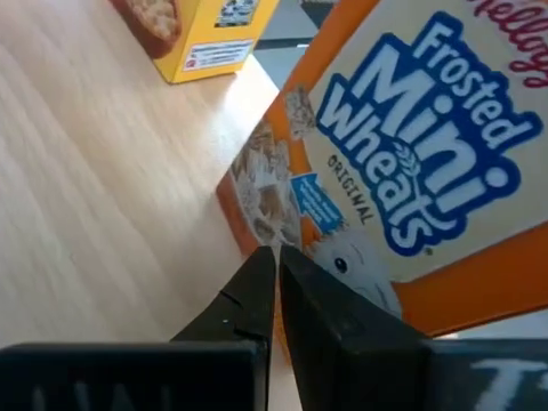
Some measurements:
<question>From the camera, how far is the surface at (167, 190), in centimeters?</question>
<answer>13.4 cm.</answer>
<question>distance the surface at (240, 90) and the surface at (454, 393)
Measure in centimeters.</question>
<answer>16.5 cm.</answer>
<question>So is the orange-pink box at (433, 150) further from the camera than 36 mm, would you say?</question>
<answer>Yes.</answer>
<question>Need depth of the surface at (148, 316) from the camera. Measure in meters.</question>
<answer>0.109 m.</answer>
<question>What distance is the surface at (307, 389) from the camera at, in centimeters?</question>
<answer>7.8 cm.</answer>
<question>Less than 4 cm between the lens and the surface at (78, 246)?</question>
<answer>No.</answer>
